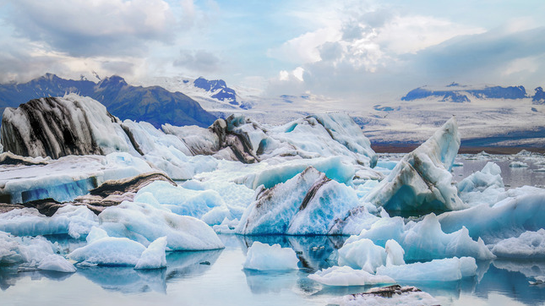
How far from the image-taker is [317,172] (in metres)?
10.1

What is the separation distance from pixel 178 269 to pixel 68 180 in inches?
266

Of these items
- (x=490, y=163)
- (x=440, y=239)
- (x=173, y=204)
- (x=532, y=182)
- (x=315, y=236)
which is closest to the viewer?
(x=440, y=239)

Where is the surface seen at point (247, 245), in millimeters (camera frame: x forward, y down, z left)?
(8612, 1671, 460)

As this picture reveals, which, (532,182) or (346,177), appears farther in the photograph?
(532,182)

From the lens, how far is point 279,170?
14986 millimetres

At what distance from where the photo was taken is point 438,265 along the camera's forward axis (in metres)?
5.90

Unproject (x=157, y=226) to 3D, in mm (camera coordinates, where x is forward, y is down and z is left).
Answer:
(7794, 1217, 1893)

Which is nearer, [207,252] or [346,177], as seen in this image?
[207,252]

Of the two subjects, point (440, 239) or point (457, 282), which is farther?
point (440, 239)

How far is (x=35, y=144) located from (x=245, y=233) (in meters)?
10.9

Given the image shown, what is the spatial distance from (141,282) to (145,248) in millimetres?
1021

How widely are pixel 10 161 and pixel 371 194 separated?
35.5 ft

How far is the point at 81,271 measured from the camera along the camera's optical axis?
6.36 m

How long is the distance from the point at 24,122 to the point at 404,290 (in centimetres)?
1618

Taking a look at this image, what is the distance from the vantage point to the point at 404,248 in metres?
7.26

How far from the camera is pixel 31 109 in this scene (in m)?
17.4

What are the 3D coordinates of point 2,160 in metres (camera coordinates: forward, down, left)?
(14.47, 0.22, 8.34)

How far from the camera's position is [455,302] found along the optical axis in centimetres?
498

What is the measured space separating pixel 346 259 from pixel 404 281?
106cm

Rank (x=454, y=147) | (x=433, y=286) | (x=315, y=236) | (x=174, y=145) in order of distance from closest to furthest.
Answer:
(x=433, y=286)
(x=315, y=236)
(x=454, y=147)
(x=174, y=145)

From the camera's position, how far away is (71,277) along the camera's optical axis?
237 inches

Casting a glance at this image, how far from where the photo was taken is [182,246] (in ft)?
26.0
